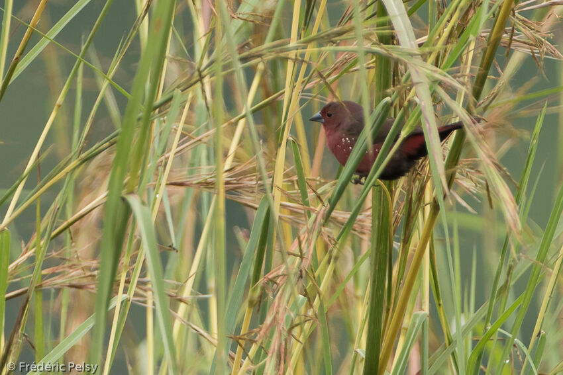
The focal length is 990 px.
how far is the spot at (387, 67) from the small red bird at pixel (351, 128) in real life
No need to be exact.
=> About 19 centimeters.
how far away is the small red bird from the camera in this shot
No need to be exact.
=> About 64 centimeters.
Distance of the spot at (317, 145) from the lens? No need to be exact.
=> About 67 centimeters.
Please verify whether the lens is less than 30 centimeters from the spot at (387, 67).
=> No.
